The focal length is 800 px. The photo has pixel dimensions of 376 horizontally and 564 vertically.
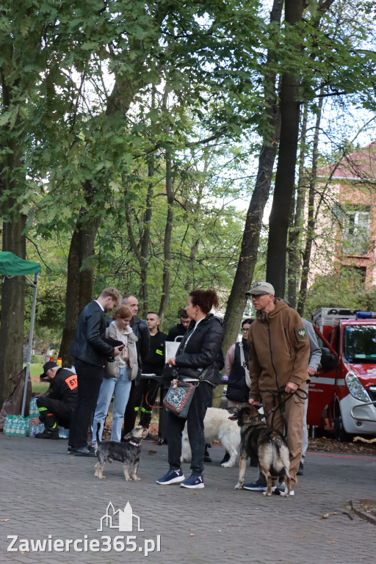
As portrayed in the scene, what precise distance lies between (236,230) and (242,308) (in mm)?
14897

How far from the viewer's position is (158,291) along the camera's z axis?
32.1m

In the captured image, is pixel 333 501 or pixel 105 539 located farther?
pixel 333 501

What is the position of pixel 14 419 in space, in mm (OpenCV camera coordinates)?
(-2834, 2247, 13109)

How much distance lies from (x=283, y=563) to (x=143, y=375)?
7070 millimetres

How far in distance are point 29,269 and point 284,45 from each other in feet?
18.2

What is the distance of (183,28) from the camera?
12266mm

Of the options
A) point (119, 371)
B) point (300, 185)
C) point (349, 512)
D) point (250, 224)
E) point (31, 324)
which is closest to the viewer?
point (349, 512)

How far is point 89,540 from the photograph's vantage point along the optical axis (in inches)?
221

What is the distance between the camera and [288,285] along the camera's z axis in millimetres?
25609

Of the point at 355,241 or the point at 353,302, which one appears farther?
the point at 353,302

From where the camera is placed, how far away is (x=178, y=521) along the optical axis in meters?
6.54

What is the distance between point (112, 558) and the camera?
17.1ft

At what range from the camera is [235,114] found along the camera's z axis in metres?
13.5

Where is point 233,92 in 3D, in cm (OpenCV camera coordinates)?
(72, -295, 1252)

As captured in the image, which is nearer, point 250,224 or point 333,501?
point 333,501

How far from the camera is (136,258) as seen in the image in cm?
2503

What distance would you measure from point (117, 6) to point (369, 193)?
13.3 meters

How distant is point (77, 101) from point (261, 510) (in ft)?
23.2

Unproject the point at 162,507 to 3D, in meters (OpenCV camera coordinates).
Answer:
(-0.22, 1.99, 7.09)

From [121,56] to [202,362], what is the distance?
15.8 feet

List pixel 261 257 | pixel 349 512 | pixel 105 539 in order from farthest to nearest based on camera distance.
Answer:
pixel 261 257, pixel 349 512, pixel 105 539

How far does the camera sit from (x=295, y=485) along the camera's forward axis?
8.98 meters
